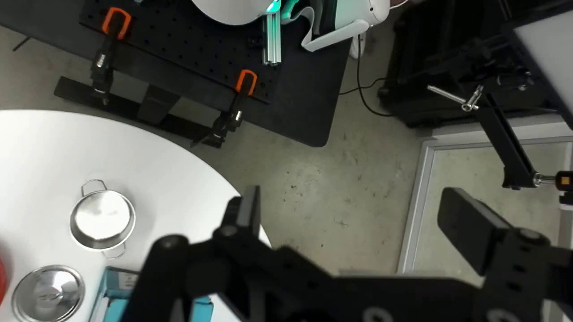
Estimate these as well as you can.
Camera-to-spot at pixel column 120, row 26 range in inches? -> 18.0
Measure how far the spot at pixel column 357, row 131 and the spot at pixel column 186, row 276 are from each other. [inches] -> 67.2
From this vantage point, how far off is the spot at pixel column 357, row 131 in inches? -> 68.6
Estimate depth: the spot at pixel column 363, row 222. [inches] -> 68.7
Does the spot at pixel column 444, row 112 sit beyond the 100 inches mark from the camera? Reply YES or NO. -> NO
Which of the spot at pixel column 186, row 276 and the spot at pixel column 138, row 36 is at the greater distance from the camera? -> spot at pixel column 138, row 36
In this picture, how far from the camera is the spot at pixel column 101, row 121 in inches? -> 23.0
